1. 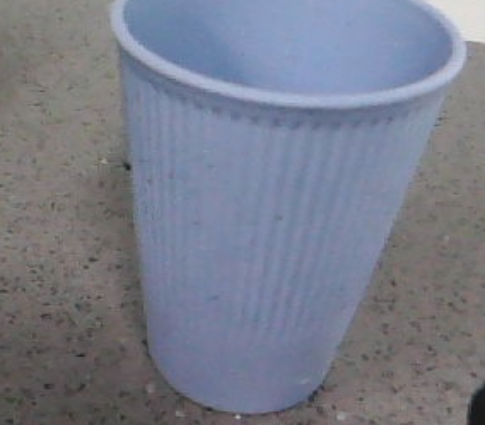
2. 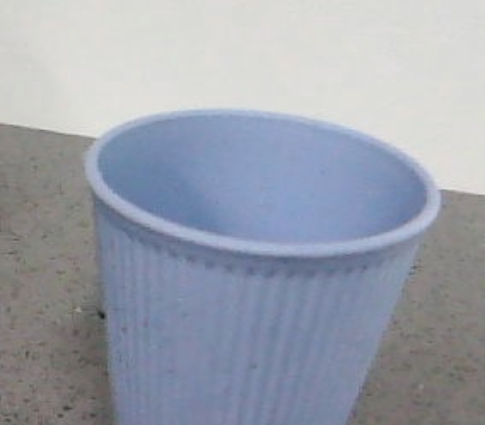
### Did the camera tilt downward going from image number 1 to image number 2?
no

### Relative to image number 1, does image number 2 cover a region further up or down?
up

